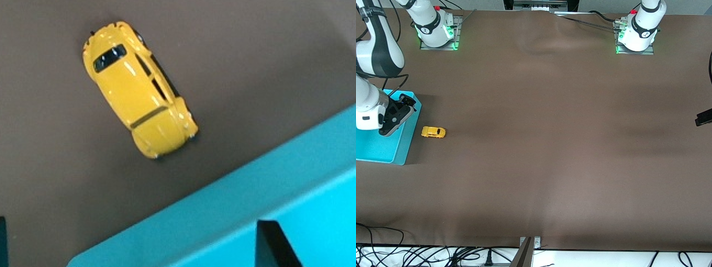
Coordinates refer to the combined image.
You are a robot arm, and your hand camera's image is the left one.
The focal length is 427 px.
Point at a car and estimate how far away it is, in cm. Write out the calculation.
Position in the image: (136, 89)
Edge pixels: (98, 31), (177, 148)
Apparent span = √((177 − 98)² + (148 − 31)²) = 141 px
Physical span ≈ 10.5 cm
Distance from the camera = focal length × physical span ÷ apparent span = 427 × 10.5 ÷ 141 = 31.8 cm
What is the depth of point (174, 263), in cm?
24.4
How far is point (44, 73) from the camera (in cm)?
32.8
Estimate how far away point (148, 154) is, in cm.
32.4
